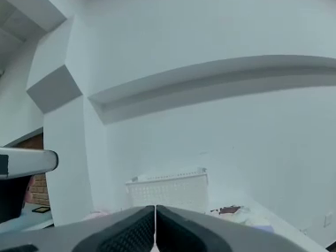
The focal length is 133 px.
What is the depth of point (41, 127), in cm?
85.6
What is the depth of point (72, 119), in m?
0.703
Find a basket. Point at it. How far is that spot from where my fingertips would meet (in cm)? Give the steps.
Where the fingertips would meet: pixel (146, 205), depth ≈ 10.7 cm
Basket: pixel (166, 184), depth ≈ 49.3 cm
Ahead = object depth - fingertip depth = 49.3 - 10.7 = 38.6 cm
Right of the fingertips ≈ 5.1 cm
Down from the fingertips ≈ 10.7 cm
Straight-line distance = √(ahead² + right² + down²) = √(38.6² + 5.1² + 10.7²) = 40.4 cm
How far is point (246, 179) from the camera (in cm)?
64.2
